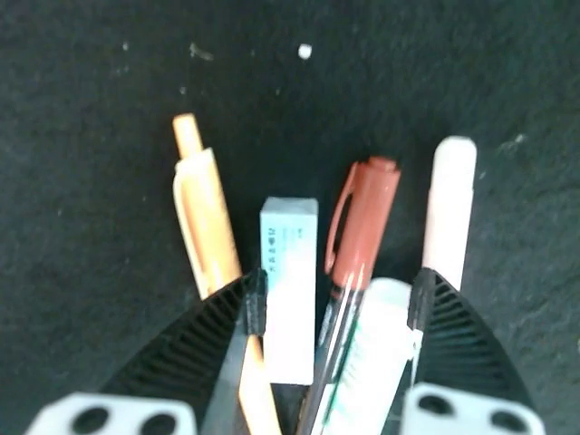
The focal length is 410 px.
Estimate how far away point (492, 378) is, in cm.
8.4
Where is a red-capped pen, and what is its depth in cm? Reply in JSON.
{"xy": [362, 217], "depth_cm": 13.0}
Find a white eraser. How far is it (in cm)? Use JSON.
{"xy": [288, 271], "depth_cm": 13.3}
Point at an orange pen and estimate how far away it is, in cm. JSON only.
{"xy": [204, 217], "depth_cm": 12.8}
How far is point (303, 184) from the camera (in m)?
0.132
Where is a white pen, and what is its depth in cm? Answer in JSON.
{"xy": [451, 209], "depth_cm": 13.4}
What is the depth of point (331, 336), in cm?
14.5
